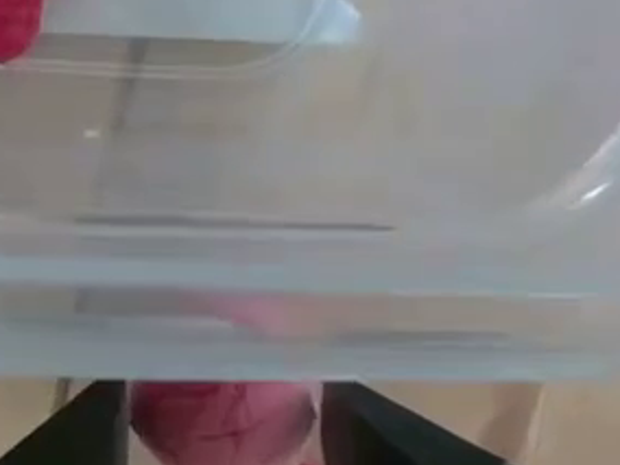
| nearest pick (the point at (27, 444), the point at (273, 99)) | point at (27, 444) |
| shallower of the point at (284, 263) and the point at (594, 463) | point at (284, 263) |
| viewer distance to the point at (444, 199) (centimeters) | 12.7 |
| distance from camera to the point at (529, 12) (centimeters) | 12.7 |
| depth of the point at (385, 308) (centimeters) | 12.6 |
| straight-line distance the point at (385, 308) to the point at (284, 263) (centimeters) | 1.9 |
